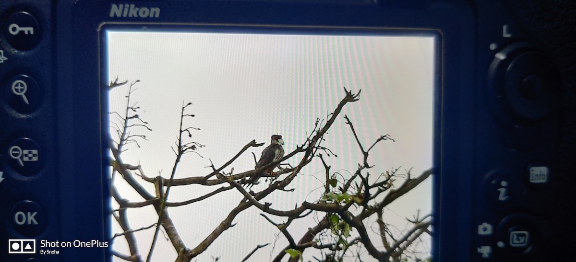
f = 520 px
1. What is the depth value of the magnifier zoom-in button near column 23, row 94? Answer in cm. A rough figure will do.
10 centimetres
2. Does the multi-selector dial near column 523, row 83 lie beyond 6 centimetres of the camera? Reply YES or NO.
YES
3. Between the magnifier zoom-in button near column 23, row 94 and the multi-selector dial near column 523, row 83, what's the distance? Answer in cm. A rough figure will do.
10 centimetres
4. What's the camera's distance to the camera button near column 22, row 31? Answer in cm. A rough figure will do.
10 centimetres
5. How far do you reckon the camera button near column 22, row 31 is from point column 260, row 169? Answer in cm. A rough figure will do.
5 centimetres
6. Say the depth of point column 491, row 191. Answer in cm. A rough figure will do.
11 centimetres
